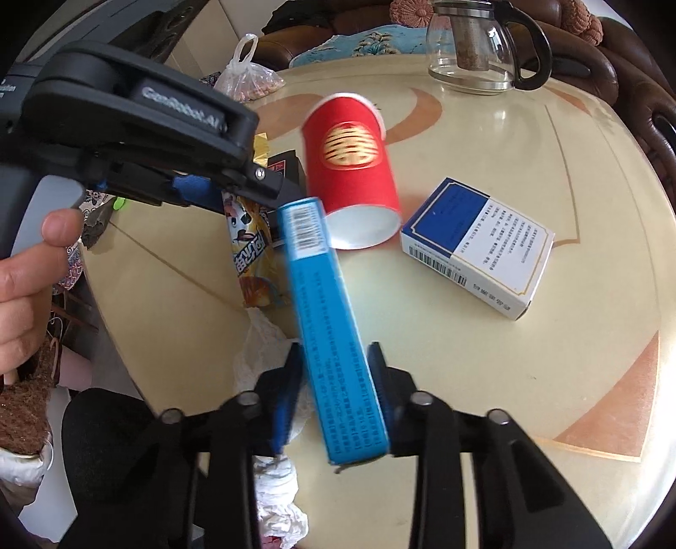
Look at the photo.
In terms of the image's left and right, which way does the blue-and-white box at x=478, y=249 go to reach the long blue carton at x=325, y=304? left
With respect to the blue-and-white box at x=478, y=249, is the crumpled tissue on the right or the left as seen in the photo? left
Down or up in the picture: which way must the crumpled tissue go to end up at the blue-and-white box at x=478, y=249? up
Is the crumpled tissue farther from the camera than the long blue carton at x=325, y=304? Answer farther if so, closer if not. farther
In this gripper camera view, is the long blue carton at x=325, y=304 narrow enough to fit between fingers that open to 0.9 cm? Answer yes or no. no
